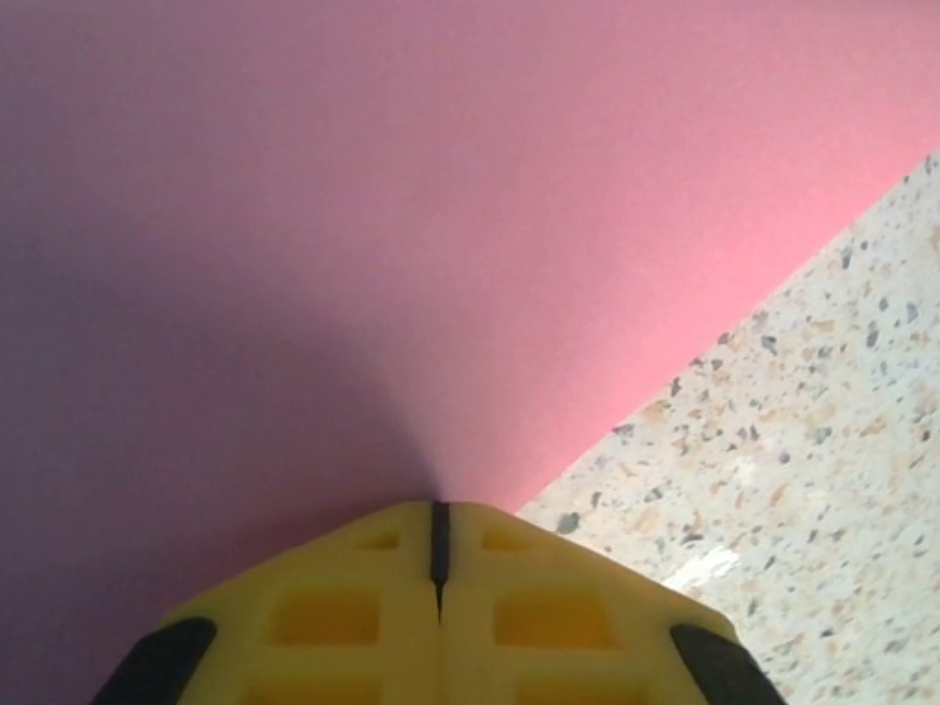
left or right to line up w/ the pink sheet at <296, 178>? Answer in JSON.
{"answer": "left"}
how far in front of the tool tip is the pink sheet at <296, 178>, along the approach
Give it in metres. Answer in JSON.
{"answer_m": 0.009}
